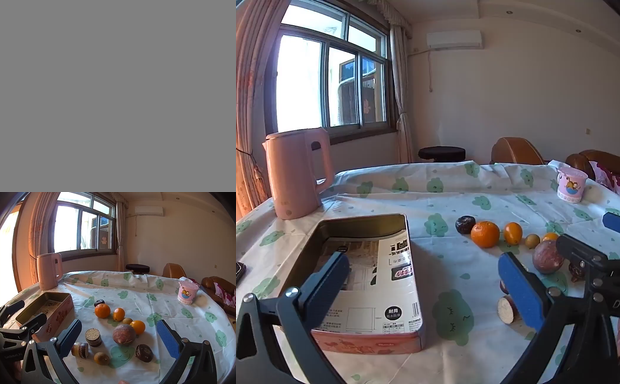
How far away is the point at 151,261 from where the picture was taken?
2298 millimetres

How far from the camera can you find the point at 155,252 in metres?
2.148

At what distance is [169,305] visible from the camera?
322 mm

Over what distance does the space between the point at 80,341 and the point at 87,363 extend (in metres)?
0.062

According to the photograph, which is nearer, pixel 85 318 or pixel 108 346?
pixel 108 346

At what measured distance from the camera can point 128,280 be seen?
46.4cm

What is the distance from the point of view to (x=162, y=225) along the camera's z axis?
1.706m

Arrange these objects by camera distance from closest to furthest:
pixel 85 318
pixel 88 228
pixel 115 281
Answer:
pixel 85 318, pixel 115 281, pixel 88 228

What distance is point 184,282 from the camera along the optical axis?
0.342 m

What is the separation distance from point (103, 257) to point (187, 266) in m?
2.178

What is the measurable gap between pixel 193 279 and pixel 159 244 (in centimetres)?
125.8

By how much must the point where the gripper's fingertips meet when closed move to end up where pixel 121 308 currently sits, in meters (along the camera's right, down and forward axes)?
(0.004, 0.006, 0.126)

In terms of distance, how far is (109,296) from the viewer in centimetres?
38.3

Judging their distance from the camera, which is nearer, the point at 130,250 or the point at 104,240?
the point at 104,240

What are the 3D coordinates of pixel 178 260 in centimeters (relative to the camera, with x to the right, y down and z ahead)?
(158.4, -88.9, 189.8)

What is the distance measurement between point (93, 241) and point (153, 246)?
5.085 ft

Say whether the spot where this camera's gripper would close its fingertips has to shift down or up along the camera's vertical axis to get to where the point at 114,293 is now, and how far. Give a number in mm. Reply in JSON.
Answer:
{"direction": "up", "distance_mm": 39}

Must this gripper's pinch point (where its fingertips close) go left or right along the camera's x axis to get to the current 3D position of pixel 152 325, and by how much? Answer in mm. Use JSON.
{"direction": "right", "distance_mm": 91}

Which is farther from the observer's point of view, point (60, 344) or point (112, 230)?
point (112, 230)

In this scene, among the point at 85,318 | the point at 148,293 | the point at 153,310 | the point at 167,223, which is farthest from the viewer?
the point at 167,223

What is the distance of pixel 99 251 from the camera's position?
184.4 centimetres

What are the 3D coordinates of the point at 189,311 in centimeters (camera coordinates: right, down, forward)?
(28.2, 7.1, 27.4)

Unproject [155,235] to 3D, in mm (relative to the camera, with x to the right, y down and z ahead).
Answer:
(970, -1568, 1940)

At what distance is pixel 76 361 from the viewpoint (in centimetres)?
13.0

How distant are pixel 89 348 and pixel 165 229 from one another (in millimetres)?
2734

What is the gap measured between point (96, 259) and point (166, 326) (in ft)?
6.248

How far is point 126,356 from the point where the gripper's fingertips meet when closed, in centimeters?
9.6
